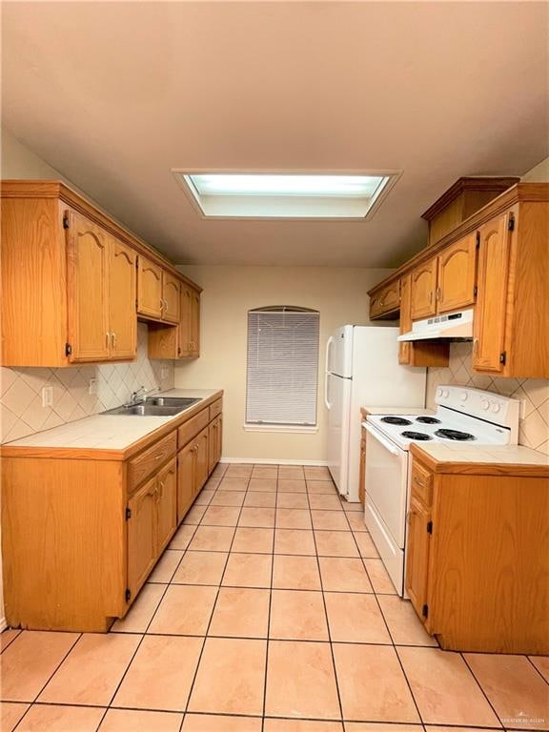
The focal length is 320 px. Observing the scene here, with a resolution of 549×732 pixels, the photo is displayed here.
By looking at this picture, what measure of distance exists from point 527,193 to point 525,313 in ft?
1.74

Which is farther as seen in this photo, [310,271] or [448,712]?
[310,271]

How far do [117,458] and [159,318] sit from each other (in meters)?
1.45

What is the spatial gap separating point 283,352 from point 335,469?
151cm

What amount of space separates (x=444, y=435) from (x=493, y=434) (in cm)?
26

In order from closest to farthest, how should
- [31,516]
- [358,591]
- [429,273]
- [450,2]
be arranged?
[450,2] < [31,516] < [358,591] < [429,273]

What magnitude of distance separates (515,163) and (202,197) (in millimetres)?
2021

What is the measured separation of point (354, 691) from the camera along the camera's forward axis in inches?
52.5

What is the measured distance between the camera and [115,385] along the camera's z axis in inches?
103

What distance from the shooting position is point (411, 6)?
38.3 inches

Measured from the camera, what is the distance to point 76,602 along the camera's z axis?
1.58 metres

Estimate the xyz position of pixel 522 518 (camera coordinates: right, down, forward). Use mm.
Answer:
(1157, 713, 1496)

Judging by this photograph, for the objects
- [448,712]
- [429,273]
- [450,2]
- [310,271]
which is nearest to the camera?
[450,2]

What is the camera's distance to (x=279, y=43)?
1.09m

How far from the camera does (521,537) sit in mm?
1496

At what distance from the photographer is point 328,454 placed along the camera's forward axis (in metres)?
3.78

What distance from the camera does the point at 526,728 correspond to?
1.24 meters

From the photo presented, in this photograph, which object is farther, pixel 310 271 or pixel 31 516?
pixel 310 271

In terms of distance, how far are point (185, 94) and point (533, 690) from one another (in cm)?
290

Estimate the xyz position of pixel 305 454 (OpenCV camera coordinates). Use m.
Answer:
(0.39, 1.10, 4.02)

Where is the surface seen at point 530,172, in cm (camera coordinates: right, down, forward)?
(144, -109, 181)

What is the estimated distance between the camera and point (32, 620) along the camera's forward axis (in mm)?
1588

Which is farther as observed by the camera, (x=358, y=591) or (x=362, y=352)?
(x=362, y=352)
